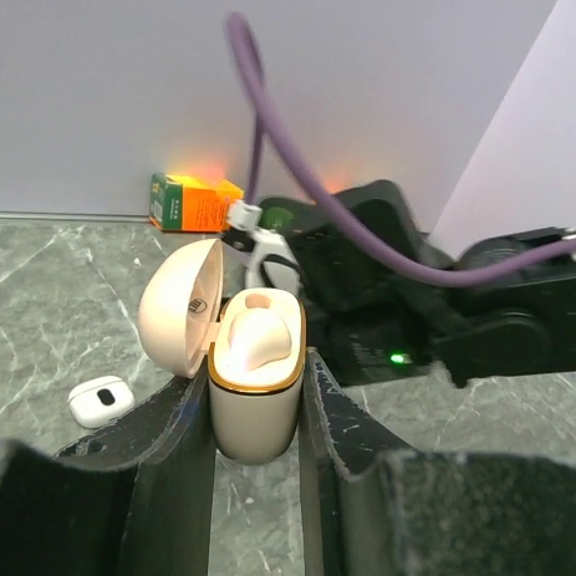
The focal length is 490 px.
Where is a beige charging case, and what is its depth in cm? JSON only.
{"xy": [183, 329], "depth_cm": 10.2}
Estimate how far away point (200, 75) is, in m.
0.664
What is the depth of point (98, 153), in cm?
67.2
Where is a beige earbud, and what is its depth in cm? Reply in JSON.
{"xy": [261, 341], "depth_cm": 10.8}
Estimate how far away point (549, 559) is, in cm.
3.0
